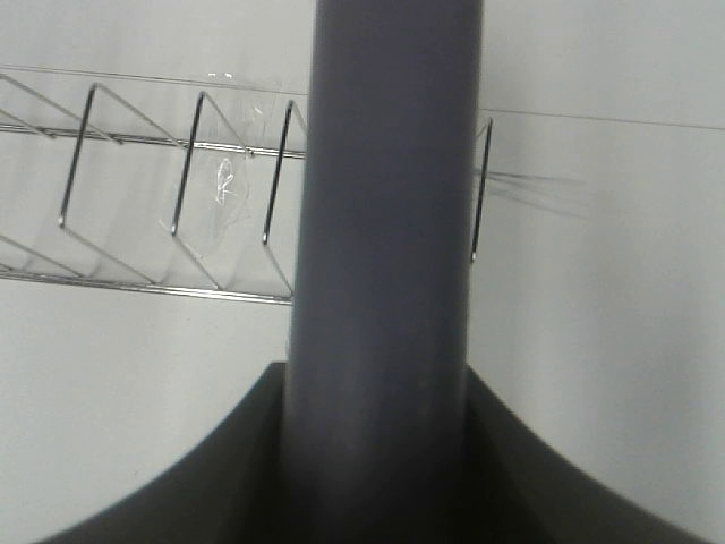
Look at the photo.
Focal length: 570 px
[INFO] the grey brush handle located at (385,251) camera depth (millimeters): 90
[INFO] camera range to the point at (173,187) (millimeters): 322
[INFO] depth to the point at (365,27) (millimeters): 94
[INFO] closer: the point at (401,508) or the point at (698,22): point at (401,508)
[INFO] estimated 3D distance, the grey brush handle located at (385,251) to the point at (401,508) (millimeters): 39
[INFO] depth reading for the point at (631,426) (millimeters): 298
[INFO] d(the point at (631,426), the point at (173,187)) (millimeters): 279
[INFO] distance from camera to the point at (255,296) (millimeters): 311
